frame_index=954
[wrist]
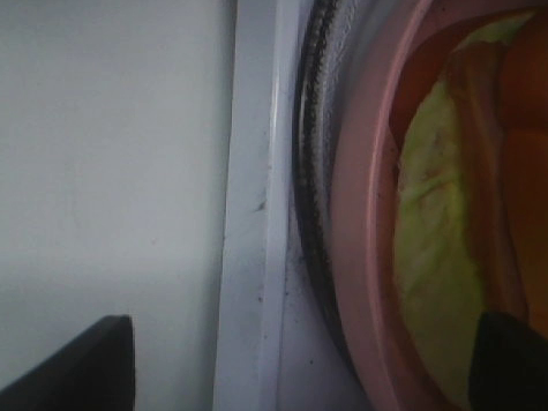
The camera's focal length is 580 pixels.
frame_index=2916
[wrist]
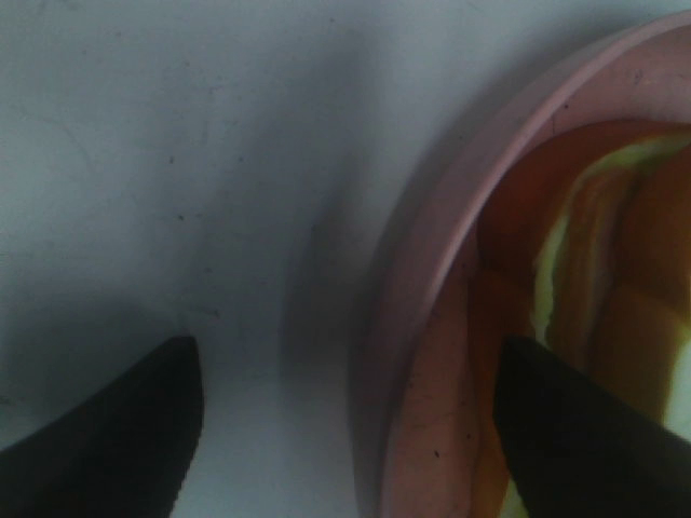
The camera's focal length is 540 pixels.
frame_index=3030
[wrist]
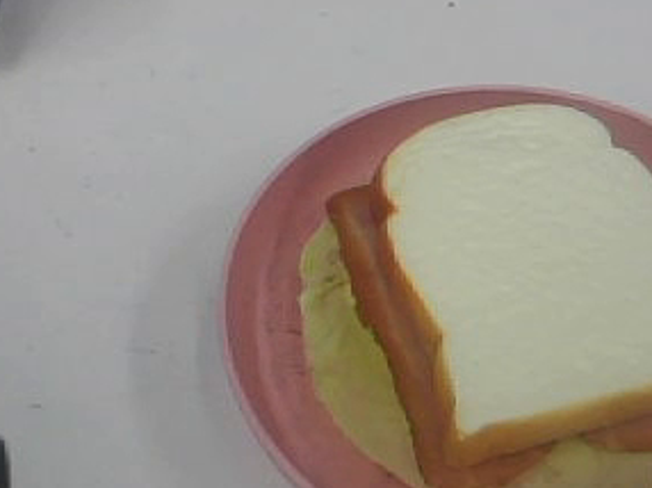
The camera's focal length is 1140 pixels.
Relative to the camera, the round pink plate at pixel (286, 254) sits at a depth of 43cm.
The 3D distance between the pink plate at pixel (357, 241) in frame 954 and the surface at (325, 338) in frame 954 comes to 6cm.
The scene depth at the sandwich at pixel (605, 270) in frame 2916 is 13cm.
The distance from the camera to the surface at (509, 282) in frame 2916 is 13cm.
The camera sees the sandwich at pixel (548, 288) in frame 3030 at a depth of 38cm.
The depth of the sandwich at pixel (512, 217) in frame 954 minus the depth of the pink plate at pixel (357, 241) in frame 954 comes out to 3cm.
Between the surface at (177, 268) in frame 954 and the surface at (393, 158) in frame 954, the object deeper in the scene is the surface at (177, 268) in frame 954.
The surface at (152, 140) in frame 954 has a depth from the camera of 21cm.
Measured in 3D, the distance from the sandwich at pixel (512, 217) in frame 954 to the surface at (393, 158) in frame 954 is 4cm.
